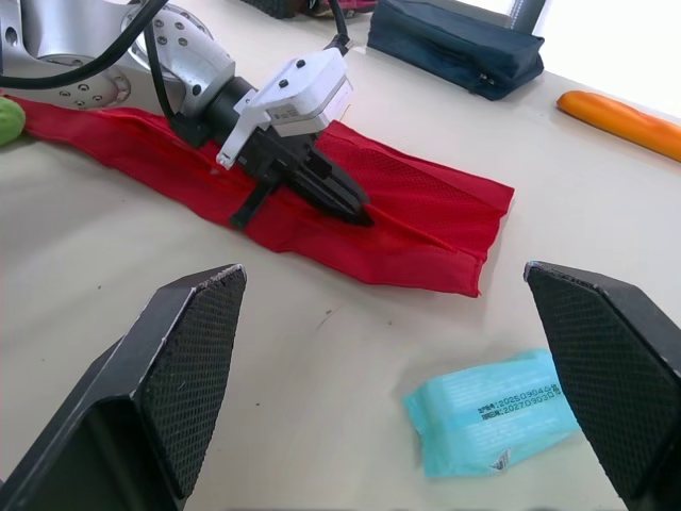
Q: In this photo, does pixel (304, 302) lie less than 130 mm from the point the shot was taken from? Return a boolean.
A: False
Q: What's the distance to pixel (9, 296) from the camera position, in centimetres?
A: 22.6
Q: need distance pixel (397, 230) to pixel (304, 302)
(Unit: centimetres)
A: 9.0
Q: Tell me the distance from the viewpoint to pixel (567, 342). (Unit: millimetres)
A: 83
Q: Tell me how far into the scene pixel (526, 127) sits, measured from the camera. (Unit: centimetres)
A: 48.0
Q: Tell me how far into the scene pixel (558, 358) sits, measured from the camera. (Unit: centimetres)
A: 8.7
